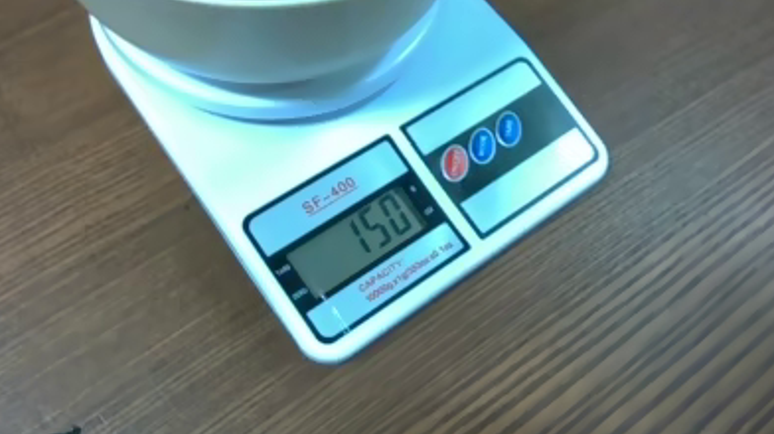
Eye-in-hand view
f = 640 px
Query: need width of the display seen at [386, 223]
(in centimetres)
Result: About 2.1 cm across.
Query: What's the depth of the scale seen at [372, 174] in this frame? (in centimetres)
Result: Its depth is about 24.7 cm.
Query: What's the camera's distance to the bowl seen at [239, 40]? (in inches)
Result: About 7.2 in.
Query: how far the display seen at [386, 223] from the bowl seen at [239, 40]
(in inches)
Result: Around 3.4 in, point to point.
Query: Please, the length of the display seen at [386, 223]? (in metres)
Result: 0.050 m.
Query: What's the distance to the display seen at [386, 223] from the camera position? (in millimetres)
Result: Close to 243 mm.
